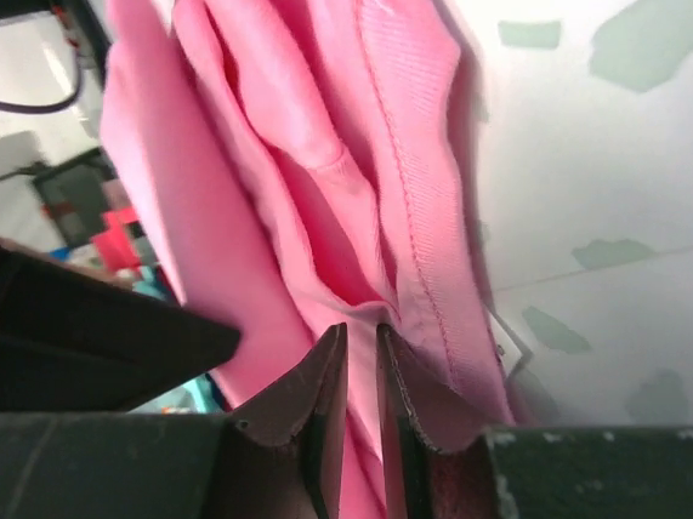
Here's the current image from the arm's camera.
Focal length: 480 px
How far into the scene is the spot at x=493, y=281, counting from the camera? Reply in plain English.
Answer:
Around 0.096 m.
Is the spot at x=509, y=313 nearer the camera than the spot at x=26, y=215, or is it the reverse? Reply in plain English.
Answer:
the spot at x=509, y=313
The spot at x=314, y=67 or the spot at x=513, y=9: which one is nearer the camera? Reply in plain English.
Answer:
The nearer one is the spot at x=513, y=9.
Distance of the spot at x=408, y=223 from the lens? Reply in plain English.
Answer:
About 0.106 m.
